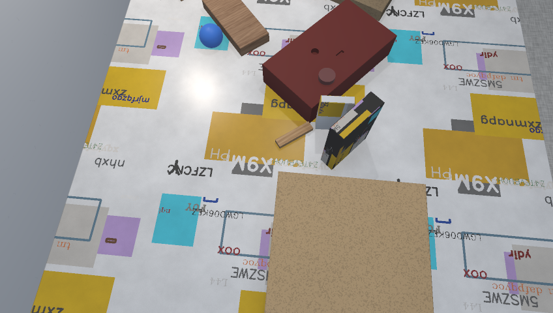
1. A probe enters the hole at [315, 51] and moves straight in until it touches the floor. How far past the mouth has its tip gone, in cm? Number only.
1
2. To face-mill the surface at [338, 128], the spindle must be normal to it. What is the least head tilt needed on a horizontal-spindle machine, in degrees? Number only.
89
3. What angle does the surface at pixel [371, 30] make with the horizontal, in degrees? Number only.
0
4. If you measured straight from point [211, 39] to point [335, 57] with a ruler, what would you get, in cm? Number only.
20
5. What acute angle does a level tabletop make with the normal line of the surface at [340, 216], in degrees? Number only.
90
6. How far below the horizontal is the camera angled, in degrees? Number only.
68
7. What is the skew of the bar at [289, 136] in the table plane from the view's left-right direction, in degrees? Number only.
31
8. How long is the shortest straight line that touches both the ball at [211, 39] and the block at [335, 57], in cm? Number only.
10
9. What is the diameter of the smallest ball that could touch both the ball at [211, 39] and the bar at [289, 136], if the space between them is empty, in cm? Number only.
20
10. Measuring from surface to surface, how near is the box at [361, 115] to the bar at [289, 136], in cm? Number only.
4
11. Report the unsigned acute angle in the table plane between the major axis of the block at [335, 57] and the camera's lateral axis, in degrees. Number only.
43
